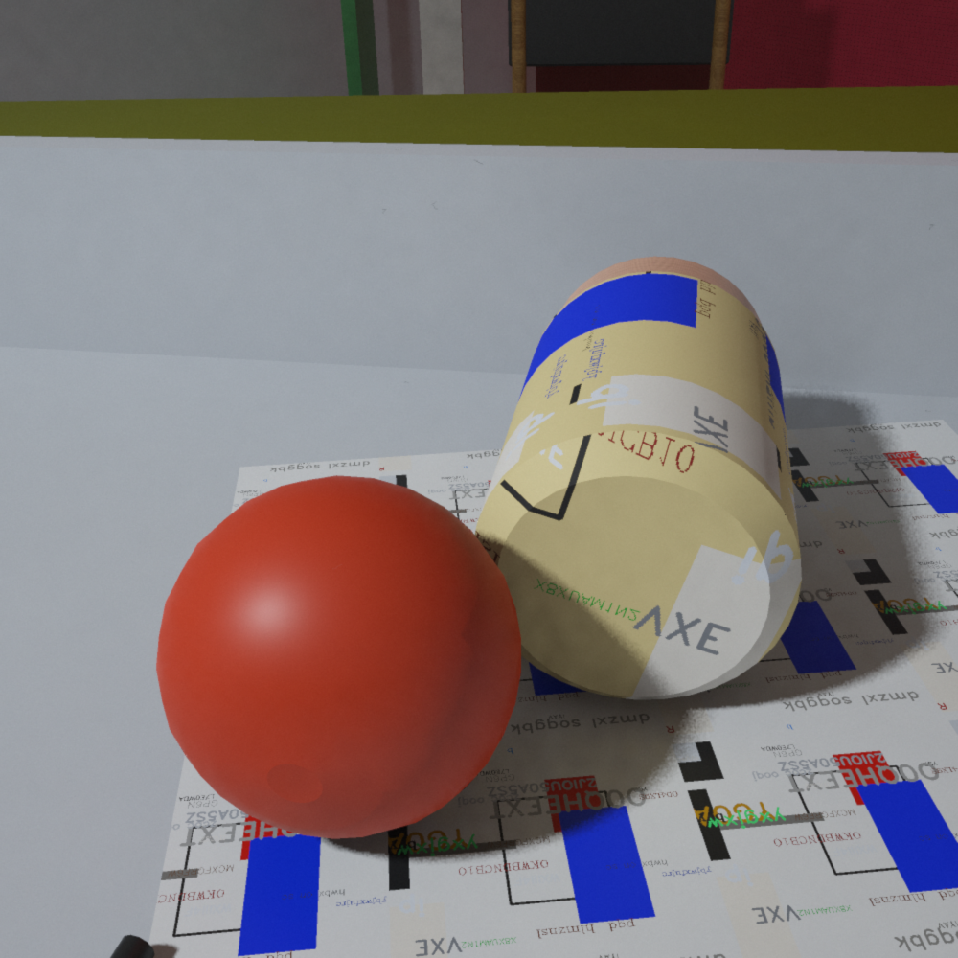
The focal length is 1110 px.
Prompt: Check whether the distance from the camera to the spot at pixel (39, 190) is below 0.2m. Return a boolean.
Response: false

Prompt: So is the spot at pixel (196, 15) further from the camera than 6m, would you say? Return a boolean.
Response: false

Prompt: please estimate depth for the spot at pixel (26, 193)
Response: 0.37m

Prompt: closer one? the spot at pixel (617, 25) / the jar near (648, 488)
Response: the jar near (648, 488)

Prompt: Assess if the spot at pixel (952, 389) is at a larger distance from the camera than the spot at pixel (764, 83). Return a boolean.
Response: false

